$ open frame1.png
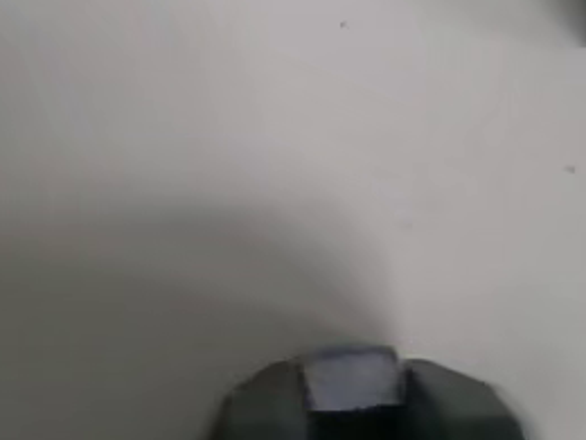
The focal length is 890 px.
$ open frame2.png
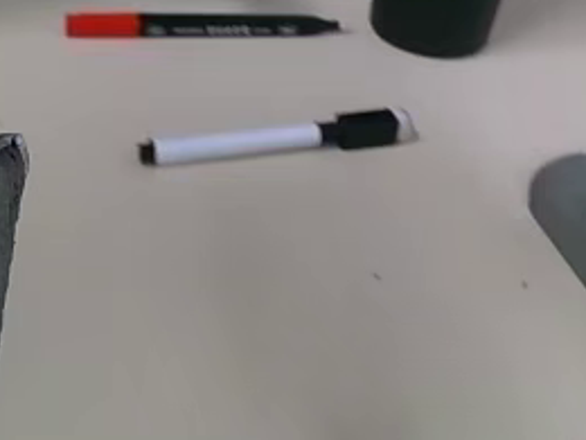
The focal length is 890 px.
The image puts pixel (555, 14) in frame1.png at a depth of eleven centimetres.
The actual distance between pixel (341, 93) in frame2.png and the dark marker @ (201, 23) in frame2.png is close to eight centimetres.
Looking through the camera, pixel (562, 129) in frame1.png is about eleven centimetres away.
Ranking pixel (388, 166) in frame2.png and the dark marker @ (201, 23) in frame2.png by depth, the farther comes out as the dark marker @ (201, 23) in frame2.png.
